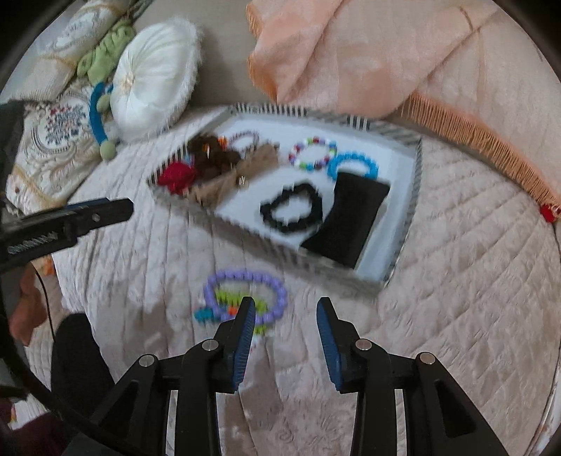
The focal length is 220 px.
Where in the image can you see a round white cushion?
(154,74)

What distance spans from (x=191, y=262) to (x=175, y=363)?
164 mm

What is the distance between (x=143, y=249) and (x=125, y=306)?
79mm

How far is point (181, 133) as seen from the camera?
1.334 feet

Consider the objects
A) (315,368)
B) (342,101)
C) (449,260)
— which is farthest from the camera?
(342,101)

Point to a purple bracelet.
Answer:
[245, 293]

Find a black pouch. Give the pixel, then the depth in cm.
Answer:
[347, 218], 17.7 cm

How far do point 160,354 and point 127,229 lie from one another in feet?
0.671

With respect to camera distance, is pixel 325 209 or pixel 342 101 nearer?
pixel 325 209

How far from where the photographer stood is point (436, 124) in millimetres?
239

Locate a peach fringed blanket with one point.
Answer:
(385, 52)

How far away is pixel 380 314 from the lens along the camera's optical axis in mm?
164

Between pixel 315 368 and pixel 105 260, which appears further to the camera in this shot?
pixel 105 260

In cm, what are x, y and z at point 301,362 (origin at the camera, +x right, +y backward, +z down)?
(1.5, -15.4, 9.0)

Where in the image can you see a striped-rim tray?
(415, 175)

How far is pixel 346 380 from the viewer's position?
2.48 inches

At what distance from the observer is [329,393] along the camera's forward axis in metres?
0.138

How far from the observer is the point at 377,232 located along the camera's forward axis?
201 millimetres

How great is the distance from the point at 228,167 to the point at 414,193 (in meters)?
0.219

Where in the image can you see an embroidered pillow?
(59,133)

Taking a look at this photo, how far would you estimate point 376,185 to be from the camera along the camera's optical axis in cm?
18.4

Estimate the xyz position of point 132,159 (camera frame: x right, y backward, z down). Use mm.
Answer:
(-365, -400, -220)

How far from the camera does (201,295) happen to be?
197mm
